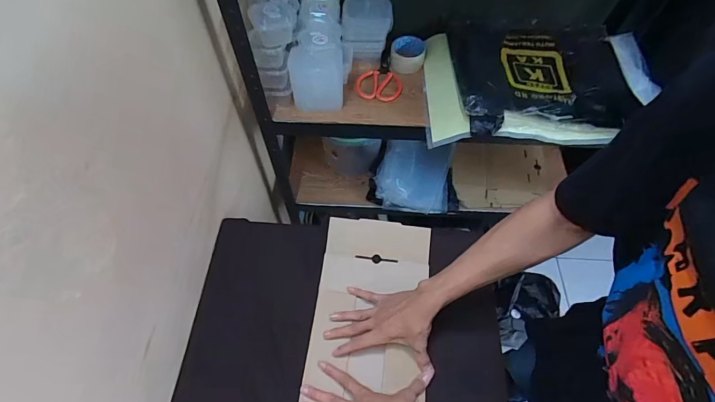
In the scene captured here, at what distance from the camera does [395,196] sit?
3.515 feet

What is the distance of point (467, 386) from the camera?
0.96m

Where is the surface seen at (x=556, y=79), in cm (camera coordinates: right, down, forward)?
(45.1, -27.6, 82.8)

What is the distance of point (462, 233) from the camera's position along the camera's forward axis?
73.9 cm

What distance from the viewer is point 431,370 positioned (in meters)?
0.61

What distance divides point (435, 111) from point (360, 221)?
317 mm

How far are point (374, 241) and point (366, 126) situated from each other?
0.27 metres

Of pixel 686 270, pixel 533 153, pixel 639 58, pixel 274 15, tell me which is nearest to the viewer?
pixel 686 270

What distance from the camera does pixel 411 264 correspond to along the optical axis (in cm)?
71.7

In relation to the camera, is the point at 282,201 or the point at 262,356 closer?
the point at 262,356

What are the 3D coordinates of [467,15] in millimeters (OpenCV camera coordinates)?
(263, -445, 874)

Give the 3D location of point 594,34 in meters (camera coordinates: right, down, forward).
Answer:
(0.577, -0.405, 0.889)

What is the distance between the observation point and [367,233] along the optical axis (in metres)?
0.72

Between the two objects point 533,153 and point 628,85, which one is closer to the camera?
point 628,85

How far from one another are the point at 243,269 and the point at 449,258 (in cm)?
42.4

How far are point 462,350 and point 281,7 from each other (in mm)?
954

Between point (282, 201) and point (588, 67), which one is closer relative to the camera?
point (588, 67)

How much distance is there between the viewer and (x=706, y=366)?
0.778 ft

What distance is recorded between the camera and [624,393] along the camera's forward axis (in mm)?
322

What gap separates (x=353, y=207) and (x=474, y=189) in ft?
1.22

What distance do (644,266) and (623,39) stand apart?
2.547 feet

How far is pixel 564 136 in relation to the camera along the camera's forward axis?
765 mm

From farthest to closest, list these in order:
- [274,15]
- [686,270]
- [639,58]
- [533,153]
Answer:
[533,153], [639,58], [274,15], [686,270]
